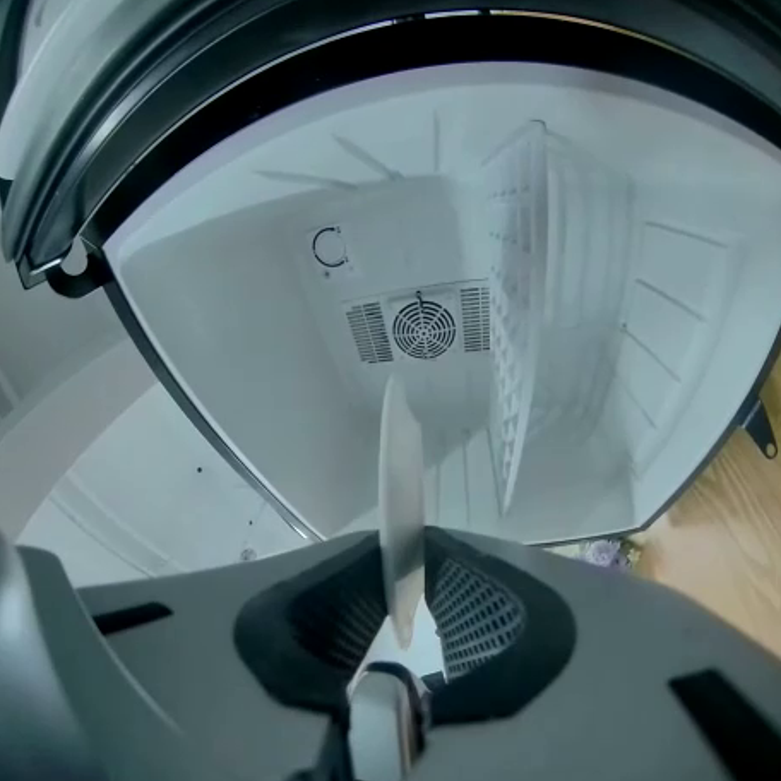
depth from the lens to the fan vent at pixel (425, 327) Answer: 31.8 cm
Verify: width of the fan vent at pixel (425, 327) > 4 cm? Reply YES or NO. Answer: YES
